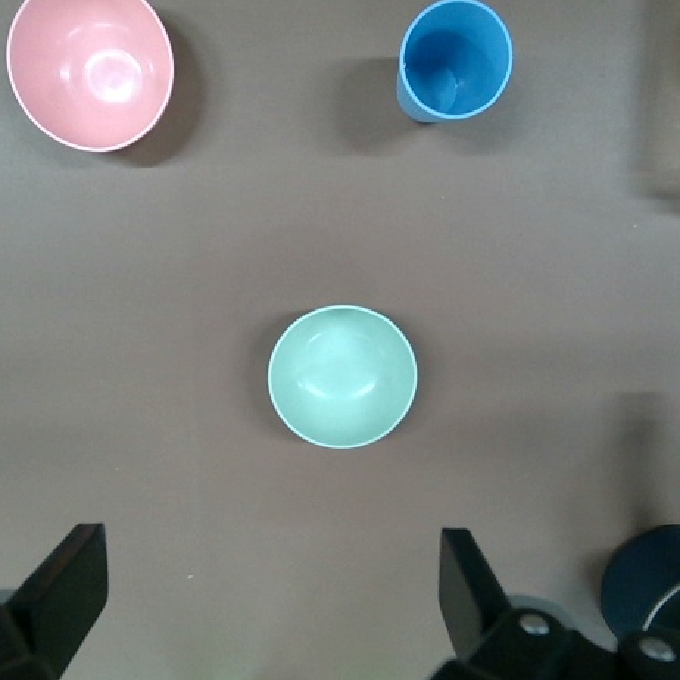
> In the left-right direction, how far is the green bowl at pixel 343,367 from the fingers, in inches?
Close to 1.7 in right.
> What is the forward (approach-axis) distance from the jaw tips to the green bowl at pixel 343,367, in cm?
About 39.7 cm along the axis.
